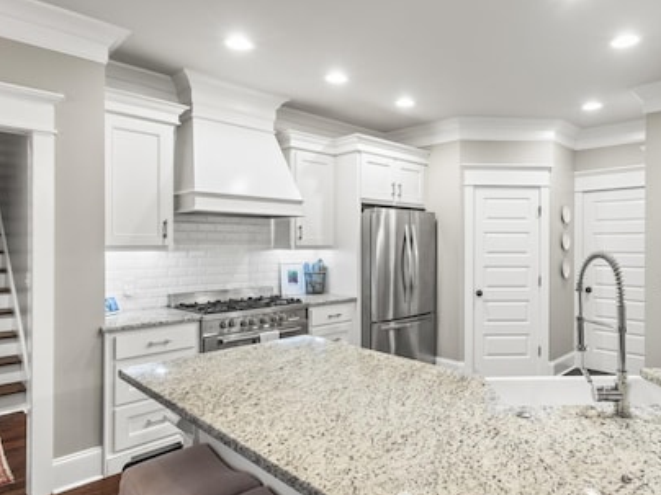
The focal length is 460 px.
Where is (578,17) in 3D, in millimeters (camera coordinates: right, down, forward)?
(1328, -1241, 2251)

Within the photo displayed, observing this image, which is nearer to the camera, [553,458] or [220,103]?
[553,458]

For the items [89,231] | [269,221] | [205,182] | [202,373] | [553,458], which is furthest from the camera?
[269,221]

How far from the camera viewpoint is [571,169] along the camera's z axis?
15.5 ft

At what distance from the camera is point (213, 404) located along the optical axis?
1.40m

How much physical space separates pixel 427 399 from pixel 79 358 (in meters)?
2.32

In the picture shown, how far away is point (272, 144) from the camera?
3907mm

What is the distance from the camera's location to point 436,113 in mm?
4254

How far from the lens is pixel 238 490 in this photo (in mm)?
1494

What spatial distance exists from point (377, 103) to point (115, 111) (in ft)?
6.52

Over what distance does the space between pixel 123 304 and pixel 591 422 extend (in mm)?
3264

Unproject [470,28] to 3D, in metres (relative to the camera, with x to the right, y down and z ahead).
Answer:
(0.80, -1.25, 2.49)

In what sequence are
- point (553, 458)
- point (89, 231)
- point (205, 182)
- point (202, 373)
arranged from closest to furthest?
1. point (553, 458)
2. point (202, 373)
3. point (89, 231)
4. point (205, 182)

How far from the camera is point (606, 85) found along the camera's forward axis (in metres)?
3.24

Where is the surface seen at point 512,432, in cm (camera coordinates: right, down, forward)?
(44, 45, 105)

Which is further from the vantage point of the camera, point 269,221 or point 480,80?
point 269,221

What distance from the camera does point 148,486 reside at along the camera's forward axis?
155 centimetres

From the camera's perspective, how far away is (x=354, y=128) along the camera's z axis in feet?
15.7

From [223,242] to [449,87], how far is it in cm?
226

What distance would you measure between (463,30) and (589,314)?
376cm

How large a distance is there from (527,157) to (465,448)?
13.3 ft

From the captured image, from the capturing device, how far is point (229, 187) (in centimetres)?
356
